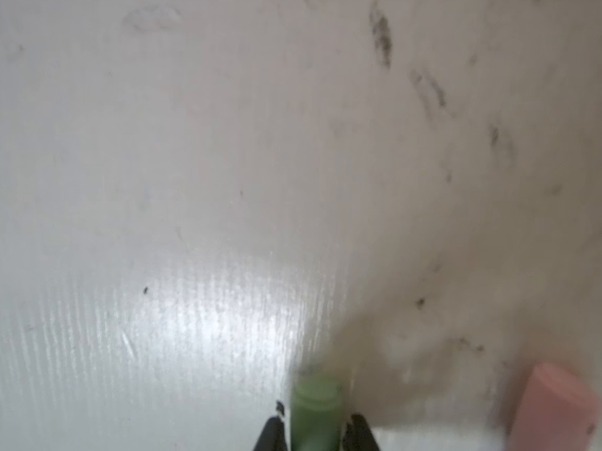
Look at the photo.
**Question:** Would the test x > width / 2 evaluate to true for the pink pen at (x=556, y=419)?
**Answer:** Yes.

**Question:** If the gripper slid straight sideways into the pink pen at (x=556, y=419), which side of the pink pen at (x=556, y=419), as the camera sees it, would not take the hit, left or right?
**Answer:** Right.

